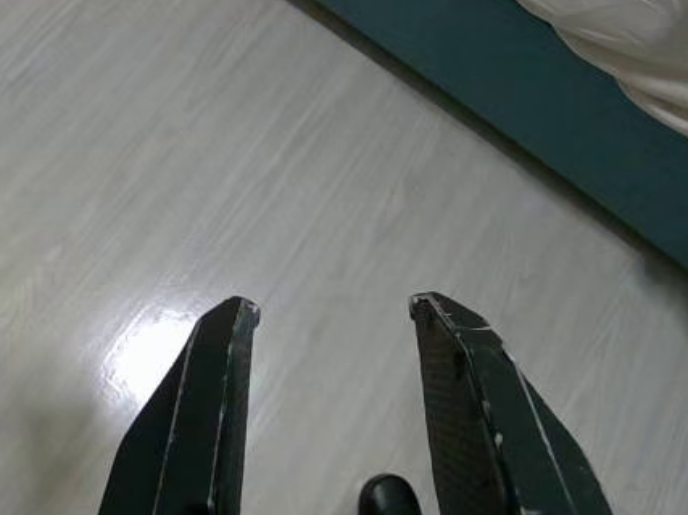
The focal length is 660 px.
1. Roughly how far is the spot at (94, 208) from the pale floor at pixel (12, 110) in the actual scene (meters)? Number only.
0.153
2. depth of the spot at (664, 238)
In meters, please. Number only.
0.900
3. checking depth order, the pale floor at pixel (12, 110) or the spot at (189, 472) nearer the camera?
spot at (189, 472)
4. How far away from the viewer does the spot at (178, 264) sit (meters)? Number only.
0.748
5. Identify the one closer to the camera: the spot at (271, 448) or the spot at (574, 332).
spot at (271, 448)
